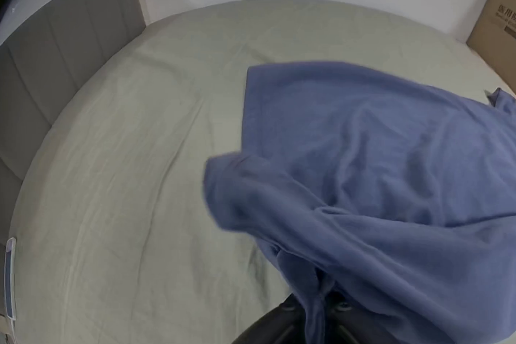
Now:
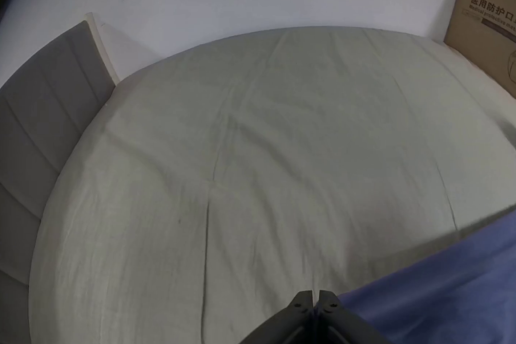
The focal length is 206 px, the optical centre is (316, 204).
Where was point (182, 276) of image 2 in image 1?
[168, 136]
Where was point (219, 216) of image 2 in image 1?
[215, 99]
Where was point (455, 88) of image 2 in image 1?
[459, 69]
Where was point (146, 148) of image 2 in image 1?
[169, 61]
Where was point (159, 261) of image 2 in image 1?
[153, 128]
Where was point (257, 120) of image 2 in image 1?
[268, 48]
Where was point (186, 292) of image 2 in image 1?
[167, 147]
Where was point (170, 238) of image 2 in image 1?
[169, 112]
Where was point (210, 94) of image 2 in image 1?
[234, 31]
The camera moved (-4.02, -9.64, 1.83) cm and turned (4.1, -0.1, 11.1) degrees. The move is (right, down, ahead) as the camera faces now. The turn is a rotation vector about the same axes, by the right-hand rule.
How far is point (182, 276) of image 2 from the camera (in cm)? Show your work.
Match in image 1: (168, 136)
Lens distortion: too large to triangulate
Depth ≈ 16.2 cm
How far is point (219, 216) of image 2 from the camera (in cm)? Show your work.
Match in image 1: (215, 99)
Lens distortion: too large to triangulate
Depth ≈ 19.4 cm
